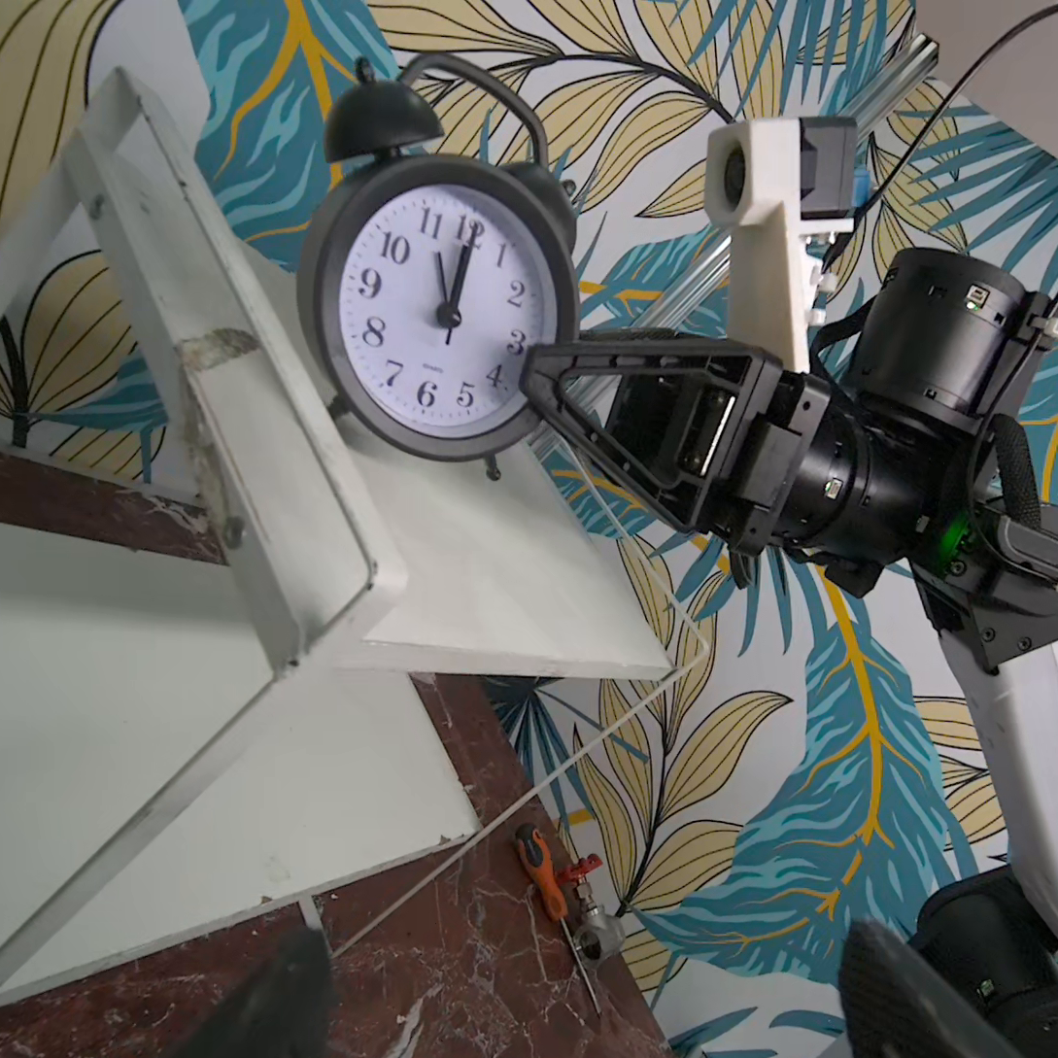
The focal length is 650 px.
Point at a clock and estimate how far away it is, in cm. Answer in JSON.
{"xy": [440, 285], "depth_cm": 20.9}
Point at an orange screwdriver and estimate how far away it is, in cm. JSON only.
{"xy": [530, 847], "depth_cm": 73.8}
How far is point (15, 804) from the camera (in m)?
0.239
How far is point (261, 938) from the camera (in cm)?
45.5
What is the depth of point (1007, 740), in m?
0.321
